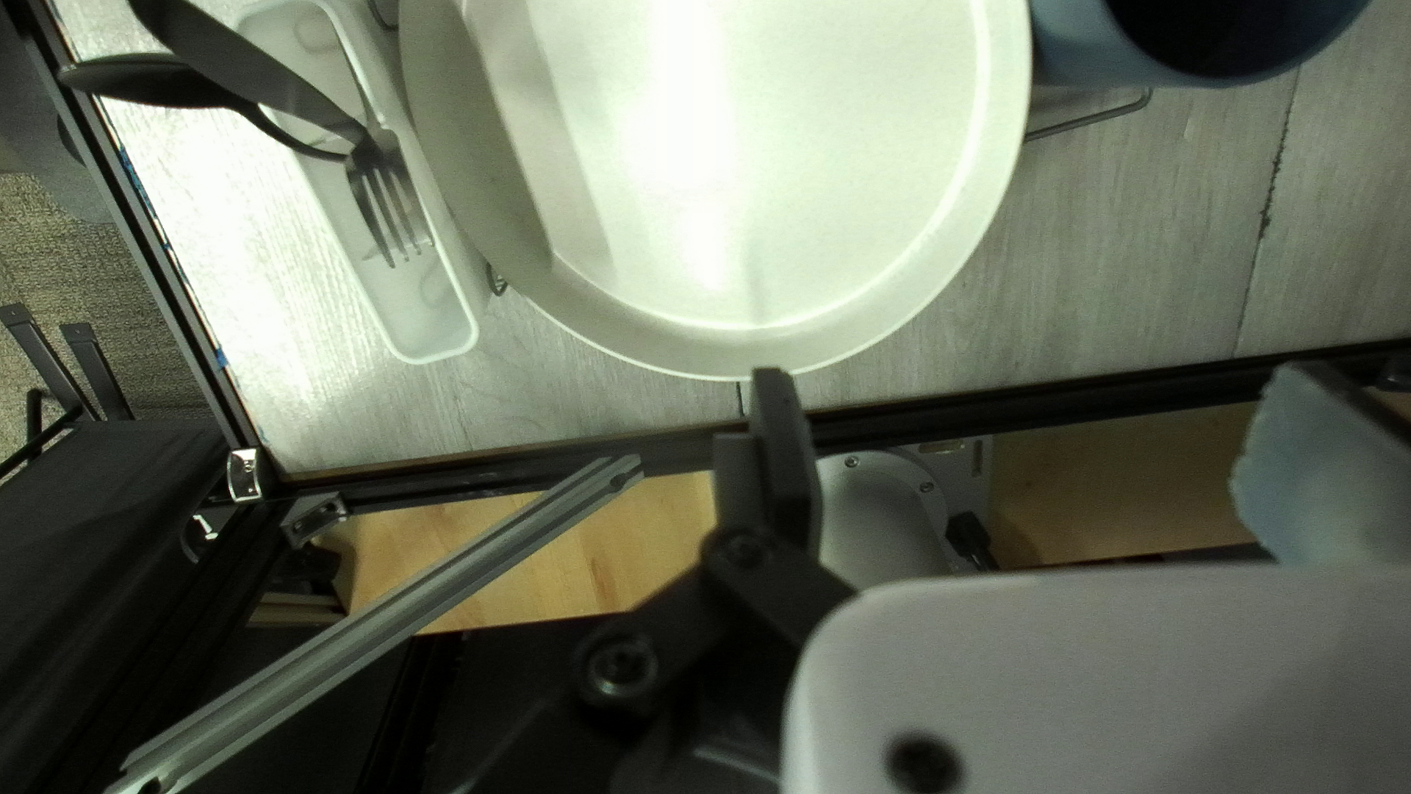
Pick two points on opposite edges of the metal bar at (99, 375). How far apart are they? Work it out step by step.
Actual span ≈ 20.7 cm
Opposite edges: (73, 324), (122, 419)
Apparent span = √((122 - 73)² + (419 - 324)²) = 107 px
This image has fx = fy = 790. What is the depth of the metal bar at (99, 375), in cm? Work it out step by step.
Distance from the camera = focal length × actual span / apparent span = 790 × 20.7 / 107 = 152.8 cm
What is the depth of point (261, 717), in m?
0.371
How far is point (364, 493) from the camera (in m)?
0.512
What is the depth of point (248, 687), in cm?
37.5
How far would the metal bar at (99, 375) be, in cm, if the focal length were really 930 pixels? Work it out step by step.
Distance from the camera = focal length × actual span / apparent span = 930 × 20.7 / 107 = 179.9 cm
